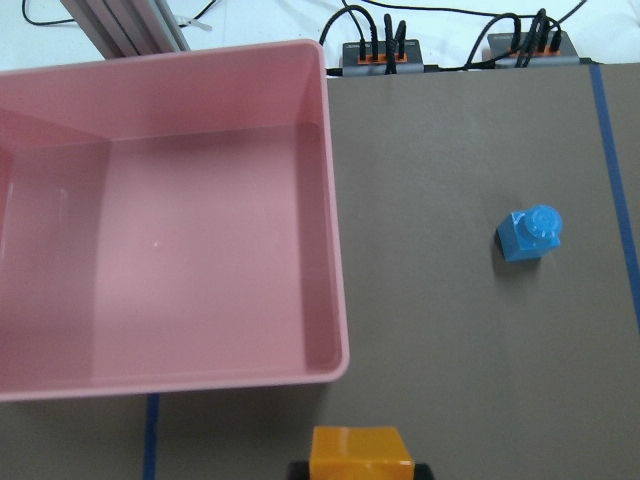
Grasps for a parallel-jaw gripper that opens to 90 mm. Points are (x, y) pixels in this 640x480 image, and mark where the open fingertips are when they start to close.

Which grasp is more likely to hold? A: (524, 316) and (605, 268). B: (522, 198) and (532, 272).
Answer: B

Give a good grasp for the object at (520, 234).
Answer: [[500, 204], [557, 263]]

